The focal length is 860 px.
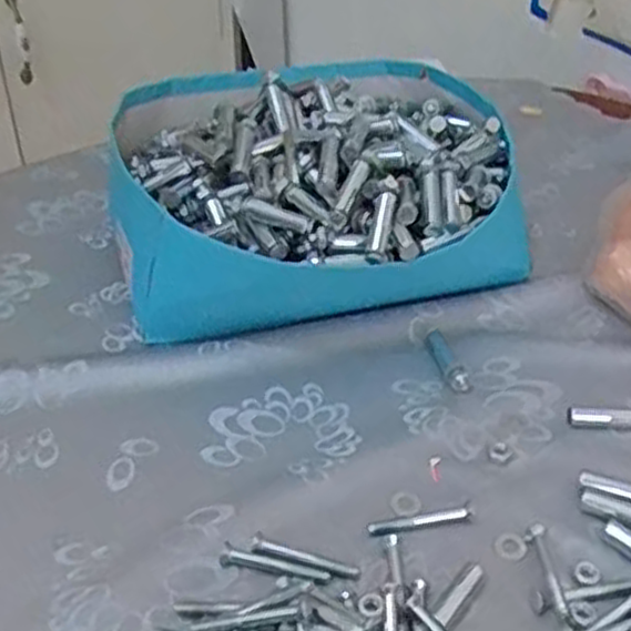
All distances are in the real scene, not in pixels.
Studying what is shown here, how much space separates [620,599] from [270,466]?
7.71 inches

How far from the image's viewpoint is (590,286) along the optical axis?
610mm

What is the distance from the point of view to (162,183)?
1.909ft

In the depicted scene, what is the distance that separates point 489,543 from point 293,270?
193mm

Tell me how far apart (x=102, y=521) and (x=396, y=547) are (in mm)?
154

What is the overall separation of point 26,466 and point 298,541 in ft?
0.537

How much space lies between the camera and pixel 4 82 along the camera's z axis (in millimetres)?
1312

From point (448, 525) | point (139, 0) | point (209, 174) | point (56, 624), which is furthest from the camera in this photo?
point (139, 0)

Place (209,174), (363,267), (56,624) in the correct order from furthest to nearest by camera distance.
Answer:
(209,174) > (363,267) > (56,624)

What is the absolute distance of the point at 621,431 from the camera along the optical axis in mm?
506

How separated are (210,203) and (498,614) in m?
0.300

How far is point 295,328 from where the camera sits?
1.892 ft

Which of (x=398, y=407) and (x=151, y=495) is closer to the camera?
(x=151, y=495)

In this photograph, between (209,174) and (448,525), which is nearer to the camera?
(448,525)

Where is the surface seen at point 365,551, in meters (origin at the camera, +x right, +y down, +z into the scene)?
(0.026, 0.121, 0.443)

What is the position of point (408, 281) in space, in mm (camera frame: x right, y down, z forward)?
(59, -22, 549)

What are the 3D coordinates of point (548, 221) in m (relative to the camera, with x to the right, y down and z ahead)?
(0.189, -0.077, 0.695)

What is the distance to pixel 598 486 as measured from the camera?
467 mm

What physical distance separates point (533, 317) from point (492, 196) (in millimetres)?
93

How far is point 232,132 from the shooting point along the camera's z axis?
0.583 meters

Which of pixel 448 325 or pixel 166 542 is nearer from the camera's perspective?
pixel 166 542

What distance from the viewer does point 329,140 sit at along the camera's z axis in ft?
1.805

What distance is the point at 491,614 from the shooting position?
0.415m
